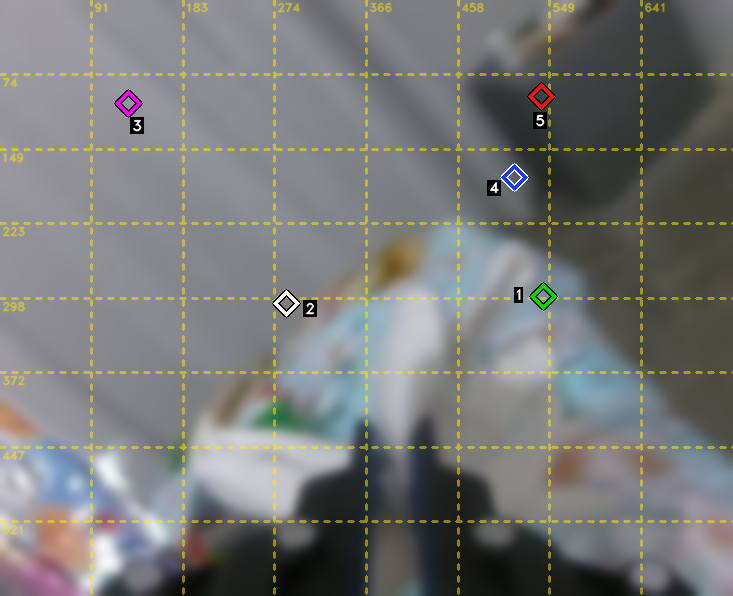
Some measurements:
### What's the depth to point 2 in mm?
1369 mm

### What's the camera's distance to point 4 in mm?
1340 mm

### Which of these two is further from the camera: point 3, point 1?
Point 3

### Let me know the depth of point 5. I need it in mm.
1011 mm

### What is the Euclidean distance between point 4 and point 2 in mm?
725 mm

